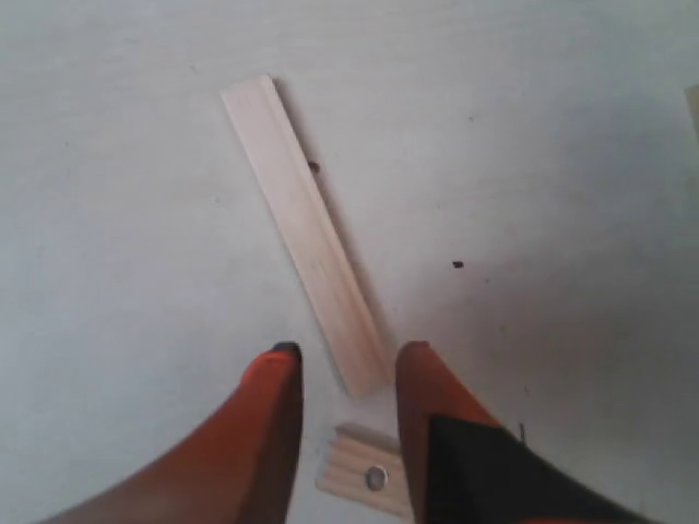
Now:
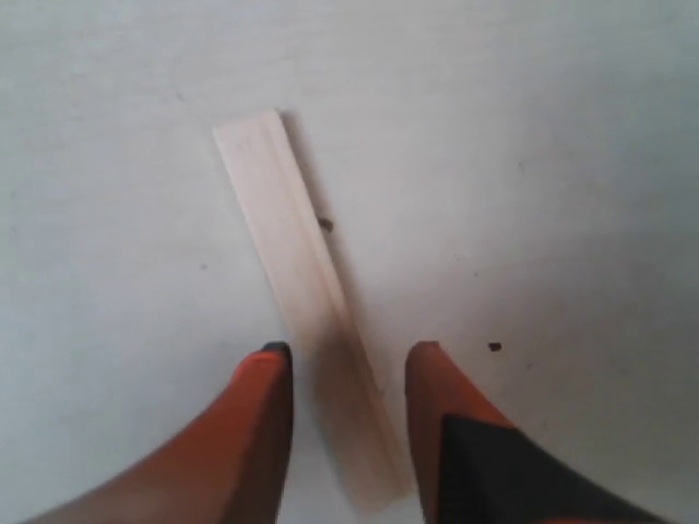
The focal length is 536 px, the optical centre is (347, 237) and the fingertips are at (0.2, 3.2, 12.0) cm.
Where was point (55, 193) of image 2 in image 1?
[97, 144]
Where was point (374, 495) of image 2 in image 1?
[363, 381]
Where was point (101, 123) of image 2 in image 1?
[131, 89]
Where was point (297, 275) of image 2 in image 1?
[293, 208]
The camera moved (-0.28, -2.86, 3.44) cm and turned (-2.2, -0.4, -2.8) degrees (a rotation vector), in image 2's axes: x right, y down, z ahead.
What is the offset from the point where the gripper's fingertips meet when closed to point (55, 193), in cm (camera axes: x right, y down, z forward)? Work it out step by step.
In image 1: (97, 144)
Lens distortion: small
Without the rotation = (97, 144) rotated by (2.2, 0.4, 2.8) degrees = (105, 111)
Disparity in y = 111 − 193 = -82 px
Pixels from centre = 111 − 237 = -126 px
Depth = (focal length × move down − pixels from centre × move ahead) ÷ disparity = (536 × (-2.86) − (-126) × 3.44) ÷ (-82) = (-1532.96 − (-433.44)) ÷ (-82) = -1099.52 ÷ (-82) = 13.4 cm
Right of the camera = (x − centre x) × depth ÷ focal length = (55 − 347) × 13.4 ÷ 536 = -7.3 cm
Down from the camera = (y − centre y) × depth ÷ focal length = (193 − 237) × 13.4 ÷ 536 = -1.1 cm
From the fingertips = (right, down, depth) − fingertips = (-7.3, -1.1, 13.4) − (0.2, 3.2, 12.0) = (-7.5, -4.3, 1.4) cm
Would closing now pinch that exact spot? no
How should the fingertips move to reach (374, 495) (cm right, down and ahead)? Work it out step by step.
In image 1: (363, 381)
Lens distortion: small
Without the rotation = (363, 381) rotated by (2.2, 0.4, 2.8) degrees = (360, 360)
Disparity in y = 360 − 495 = -135 px
Pixels from centre = 360 − 237 = 123 px
Depth = (focal length × move down − pixels from centre × move ahead) ÷ disparity = (536 × (-2.86) − 123 × 3.44) ÷ (-135) = (-1532.96 − 423.12) ÷ (-135) = -1956.08 ÷ (-135) = 14.5 cm
Right of the camera = (x − centre x) × depth ÷ focal length = (374 − 347) × 14.5 ÷ 536 = 0.7 cm
Down from the camera = (y − centre y) × depth ÷ focal length = (495 − 237) × 14.5 ÷ 536 = 7.0 cm
From the fingertips = (right, down, depth) − fingertips = (0.7, 7.0, 14.5) − (0.2, 3.2, 12.0) = (0.5, 3.8, 2.5) cm
Would closing now pinch that exact spot? no
